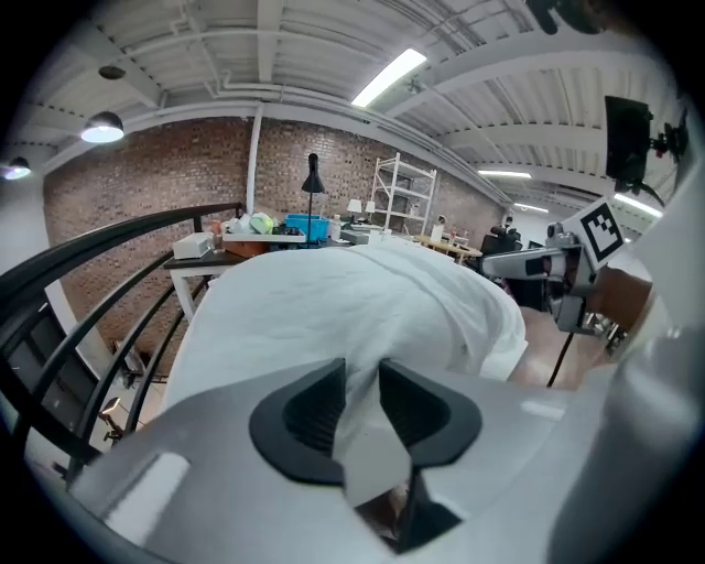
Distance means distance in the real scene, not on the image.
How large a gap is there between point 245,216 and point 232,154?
2.395 metres

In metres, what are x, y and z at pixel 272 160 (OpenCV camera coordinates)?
(-1.322, -1.851, 2.127)

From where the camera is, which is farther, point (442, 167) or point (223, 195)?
point (442, 167)

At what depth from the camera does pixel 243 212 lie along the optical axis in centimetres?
226.0

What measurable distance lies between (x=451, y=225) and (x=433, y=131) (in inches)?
97.44

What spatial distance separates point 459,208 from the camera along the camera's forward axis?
162.68 inches

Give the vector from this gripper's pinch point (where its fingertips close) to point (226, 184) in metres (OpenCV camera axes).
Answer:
(-2.025, -1.502, 1.871)

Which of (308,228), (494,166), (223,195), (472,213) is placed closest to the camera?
(308,228)

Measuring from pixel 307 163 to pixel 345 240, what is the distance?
2119mm

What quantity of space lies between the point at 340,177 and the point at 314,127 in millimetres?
984

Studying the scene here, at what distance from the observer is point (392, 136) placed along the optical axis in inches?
103.42

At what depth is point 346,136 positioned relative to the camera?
2384mm

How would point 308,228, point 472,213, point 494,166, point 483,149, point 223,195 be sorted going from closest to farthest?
point 308,228, point 223,195, point 483,149, point 494,166, point 472,213

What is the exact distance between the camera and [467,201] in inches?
163.46

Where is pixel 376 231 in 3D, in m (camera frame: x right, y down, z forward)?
(0.151, -0.367, 1.287)

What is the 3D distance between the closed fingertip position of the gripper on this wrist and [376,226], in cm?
280.4

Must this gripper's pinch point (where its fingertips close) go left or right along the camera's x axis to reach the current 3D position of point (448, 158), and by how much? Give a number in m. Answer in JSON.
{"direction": "right", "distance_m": 2.072}

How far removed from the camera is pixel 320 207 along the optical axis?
2747 mm

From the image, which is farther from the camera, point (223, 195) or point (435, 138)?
point (435, 138)

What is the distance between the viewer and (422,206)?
3.477 m

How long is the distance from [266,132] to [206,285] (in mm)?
2454

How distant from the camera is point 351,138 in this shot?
2.436m

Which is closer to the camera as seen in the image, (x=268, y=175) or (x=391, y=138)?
(x=268, y=175)

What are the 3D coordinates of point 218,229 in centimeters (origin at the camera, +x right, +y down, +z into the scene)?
(-80.9, -28.4, 79.1)

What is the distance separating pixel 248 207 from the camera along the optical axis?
2163mm

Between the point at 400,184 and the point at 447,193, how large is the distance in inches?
62.32
